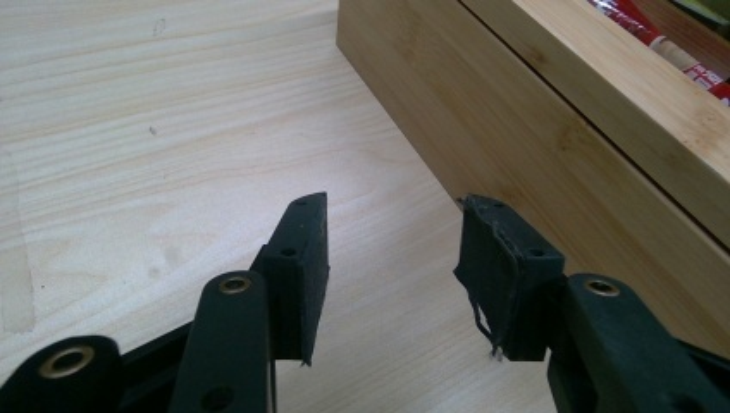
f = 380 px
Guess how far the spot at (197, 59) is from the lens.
around 20.7 centimetres
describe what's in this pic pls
A black two-finger gripper is open over a pale wood-grain surface, next to a wooden box with some red packaging visible at the top right.
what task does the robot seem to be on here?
Possibly reaching toward a wooden box
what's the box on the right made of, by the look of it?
It looks like light-coloured wood, possibly bamboo.
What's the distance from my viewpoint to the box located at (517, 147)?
around 12.9 centimetres
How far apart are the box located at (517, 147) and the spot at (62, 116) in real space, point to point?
around 20.3 centimetres
